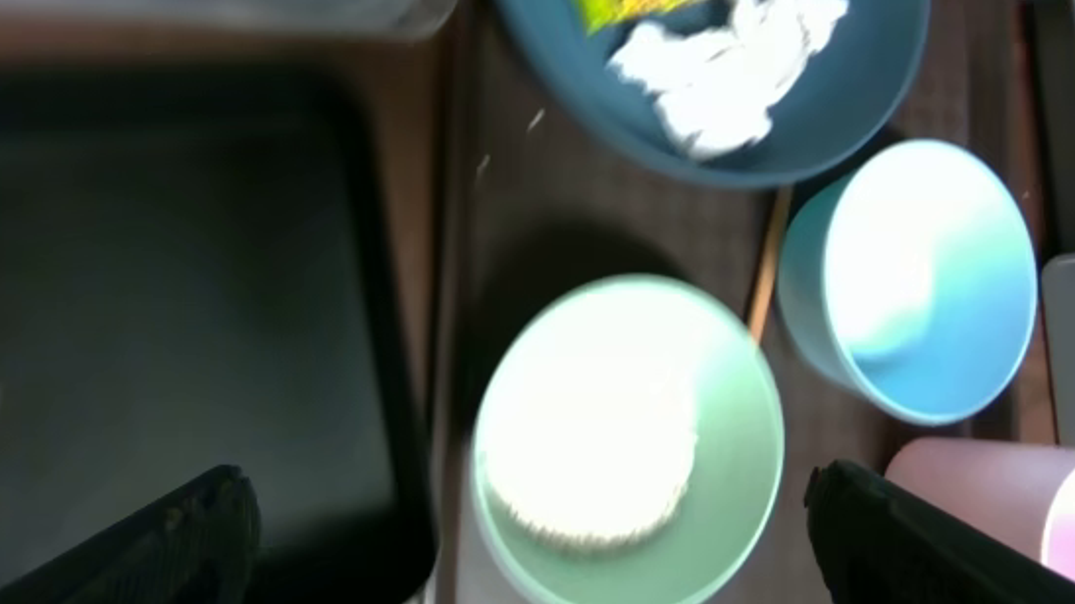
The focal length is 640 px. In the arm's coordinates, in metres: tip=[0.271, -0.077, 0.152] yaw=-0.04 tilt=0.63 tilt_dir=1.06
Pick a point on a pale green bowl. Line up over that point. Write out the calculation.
Pale green bowl: at (644, 312)
Where the gripper would land: (395, 398)
Offset right in the image ≈ 0.093 m
Offset up in the image ≈ 0.034 m
Image right, in the arm's axes = (cos(yaw), sin(yaw)) = (cos(-0.04), sin(-0.04)) = (0.999, -0.040)
Image up, in the arm's axes = (-sin(yaw), cos(yaw)) = (0.040, 0.999)
Move = offset right · image right + offset up · image up = 0.093 · (0.999, -0.040) + 0.034 · (0.040, 0.999) = (0.094, 0.030) m
New position = tip + move = (0.271, -0.077) + (0.094, 0.030) = (0.365, -0.047) m
Length of the move = √(0.094² + 0.030²) = 0.099 m
Lined up already (within 0.02 m)? 0.099 ≥ 0.02, so no
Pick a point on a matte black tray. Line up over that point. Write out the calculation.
Matte black tray: at (152, 332)
Where the gripper would land: (395, 398)
Offset right in the image ≈ -0.084 m
Offset up in the image ≈ 0.024 m
Image right, in the arm's axes = (cos(yaw), sin(yaw)) = (cos(-0.04), sin(-0.04)) = (0.999, -0.040)
Image up, in the arm's axes = (-sin(yaw), cos(yaw)) = (0.040, 0.999)
Move = offset right · image right + offset up · image up = -0.084 · (0.999, -0.040) + 0.024 · (0.040, 0.999) = (-0.083, 0.027) m
New position = tip + move = (0.271, -0.077) + (-0.083, 0.027) = (0.188, -0.050) m
Length of the move = √((-0.083)² + 0.027²) = 0.087 m
Lined up already (within 0.02 m)? 0.087 ≥ 0.02, so no
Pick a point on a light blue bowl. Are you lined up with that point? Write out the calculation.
Light blue bowl: at (909, 271)
Where the gripper would land: (395, 398)
Offset right in the image ≈ 0.250 m
Offset up in the image ≈ 0.058 m
Image right, in the arm's axes = (cos(yaw), sin(yaw)) = (cos(-0.04), sin(-0.04)) = (0.999, -0.040)
Image up, in the arm's axes = (-sin(yaw), cos(yaw)) = (0.040, 0.999)
Move = offset right · image right + offset up · image up = 0.250 · (0.999, -0.040) + 0.058 · (0.040, 0.999) = (0.252, 0.048) m
New position = tip + move = (0.271, -0.077) + (0.252, 0.048) = (0.523, -0.029) m
Length of the move = √(0.252² + 0.048²) = 0.257 m
Lined up (within 0.02 m)? 0.257 ≥ 0.02, so no
